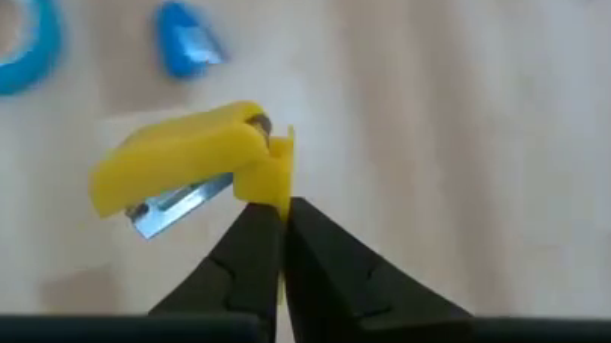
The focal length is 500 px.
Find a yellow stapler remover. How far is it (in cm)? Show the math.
Pixel: (197, 153)
Opposite edges: (90, 183), (292, 156)
Apparent size = √((292 − 90)² + (183 − 156)²) = 204 px
Actual size ≈ 4.3 cm
Distance from the camera = focal length × actual size / apparent size = 500 × 4.3 / 204 = 10.5 cm
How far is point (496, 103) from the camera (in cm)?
29.4
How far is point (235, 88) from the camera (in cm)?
26.3
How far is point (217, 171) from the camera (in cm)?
10.1
